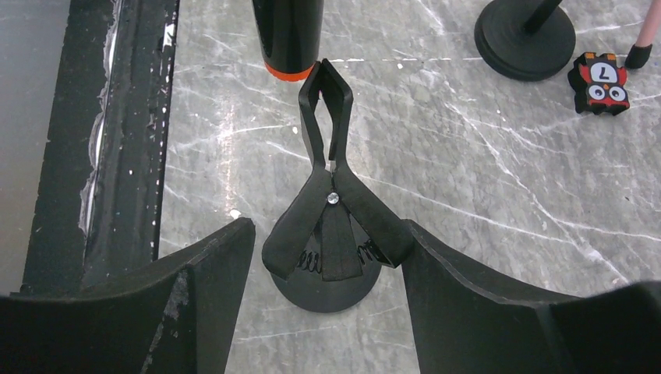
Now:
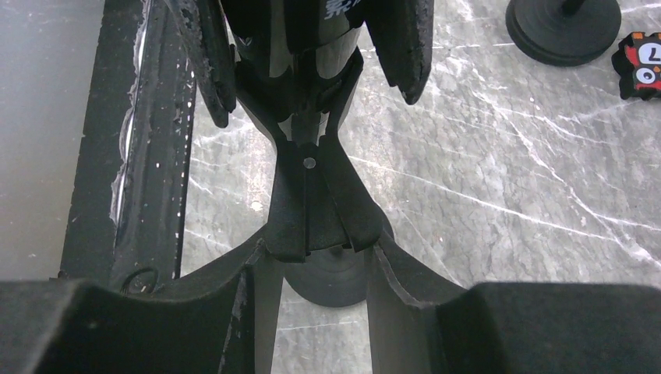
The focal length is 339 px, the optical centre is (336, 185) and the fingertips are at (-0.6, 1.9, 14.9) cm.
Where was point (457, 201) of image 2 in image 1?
[431, 207]
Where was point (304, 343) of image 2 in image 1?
[284, 349]
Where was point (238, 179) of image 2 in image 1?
[215, 187]
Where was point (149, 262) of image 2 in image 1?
[122, 273]
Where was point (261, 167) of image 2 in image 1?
[239, 175]
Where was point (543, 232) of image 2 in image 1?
[509, 236]
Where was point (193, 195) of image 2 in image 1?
[169, 203]
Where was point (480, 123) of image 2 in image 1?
[452, 133]
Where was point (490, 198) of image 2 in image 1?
[461, 204]
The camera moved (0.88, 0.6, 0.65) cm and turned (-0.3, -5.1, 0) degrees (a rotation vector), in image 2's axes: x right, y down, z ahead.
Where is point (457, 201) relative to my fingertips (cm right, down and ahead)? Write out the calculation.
Match in image 1: (431, 207)
Lens distortion: small
Without the rotation = (431, 207) rotated by (0.3, 5.1, 0) degrees = (464, 206)
Shift in x = 464 − 457 = 7 px, too small to triangulate
Depth by eye ≈ 32.9 cm
Right of the camera = (x − centre x) × depth ÷ focal length = (457 − 336) × 32.9 ÷ 339 = 11.7 cm
Down from the camera = (y − centre y) × depth ÷ focal length = (201 − 185) × 32.9 ÷ 339 = 1.6 cm
Offset = (right, down, depth) − fingertips = (11.7, 1.6, 32.9) − (-0.6, 1.9, 14.9) = (12.3, -0.3, 18.0) cm
Between the fingers? no
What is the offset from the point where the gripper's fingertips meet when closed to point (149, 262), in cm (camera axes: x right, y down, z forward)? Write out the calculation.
Match in image 1: (122, 273)
Lens distortion: small
Without the rotation = (122, 273) rotated by (0.3, 5.1, 0) degrees = (162, 267)
Shift in x = 162 − 149 = 13 px
Pixels from centre = 162 − 336 = -174 px
Depth = (focal length × move right − pixels from centre × move ahead) ÷ shift = (339 × 0.88 − (-174) × 0.65) ÷ 13 = (298.32 − (-113.1)) ÷ 13 = 411.42 ÷ 13 = 31.6 cm
Right of the camera ≈ -17.6 cm
Down from the camera ≈ 7.3 cm
Offset = (right, down, depth) − fingertips = (-17.6, 7.3, 31.6) − (-0.6, 1.9, 14.9) = (-17.0, 5.4, 16.7) cm
Between the fingers? no
